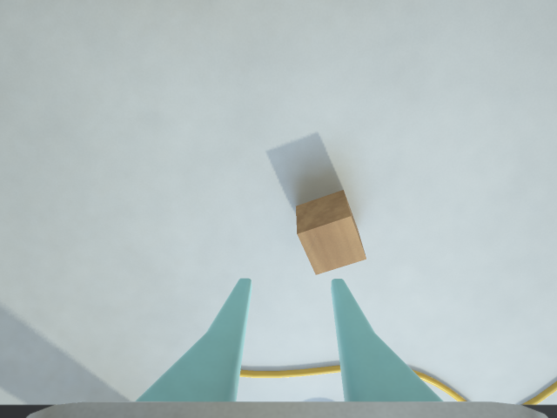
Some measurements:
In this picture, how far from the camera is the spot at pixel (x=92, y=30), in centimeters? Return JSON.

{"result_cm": 17.3}

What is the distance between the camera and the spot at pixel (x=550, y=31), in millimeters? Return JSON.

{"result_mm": 168}

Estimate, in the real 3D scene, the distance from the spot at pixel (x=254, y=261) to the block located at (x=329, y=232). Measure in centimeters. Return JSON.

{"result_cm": 6.1}

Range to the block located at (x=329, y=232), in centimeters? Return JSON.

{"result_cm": 19.0}

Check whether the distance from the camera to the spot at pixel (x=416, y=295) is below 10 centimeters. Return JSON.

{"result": false}

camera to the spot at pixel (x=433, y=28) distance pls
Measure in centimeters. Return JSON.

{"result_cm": 16.9}

